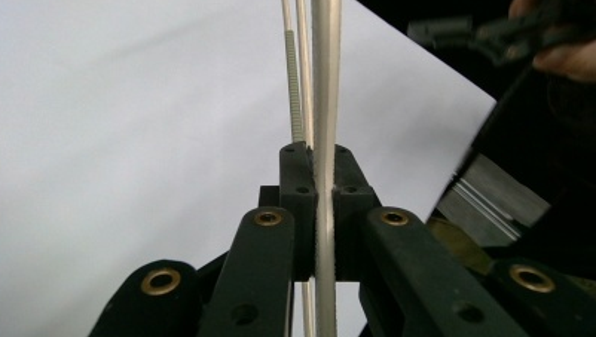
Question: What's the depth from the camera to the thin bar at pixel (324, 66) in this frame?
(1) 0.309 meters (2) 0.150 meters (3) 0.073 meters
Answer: 3

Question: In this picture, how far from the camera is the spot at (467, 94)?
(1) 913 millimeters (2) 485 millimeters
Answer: 2

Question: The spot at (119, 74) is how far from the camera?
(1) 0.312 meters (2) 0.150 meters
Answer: 1

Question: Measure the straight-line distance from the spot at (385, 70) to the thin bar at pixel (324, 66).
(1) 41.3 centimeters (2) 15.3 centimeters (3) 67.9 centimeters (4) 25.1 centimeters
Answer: 1

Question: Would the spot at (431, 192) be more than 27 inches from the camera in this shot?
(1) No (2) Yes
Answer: 1

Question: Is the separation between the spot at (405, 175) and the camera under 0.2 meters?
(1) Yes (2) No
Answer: 2

